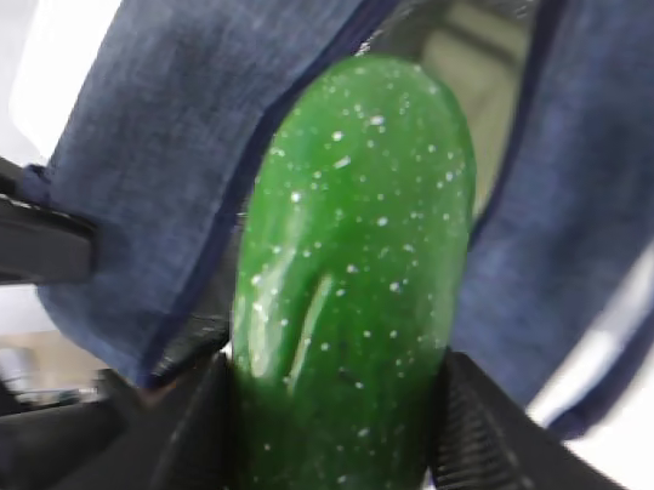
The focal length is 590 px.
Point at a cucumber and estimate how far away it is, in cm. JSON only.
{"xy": [357, 237], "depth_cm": 10.2}
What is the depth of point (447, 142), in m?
0.107
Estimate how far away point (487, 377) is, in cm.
10.3
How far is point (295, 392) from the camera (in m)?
0.106
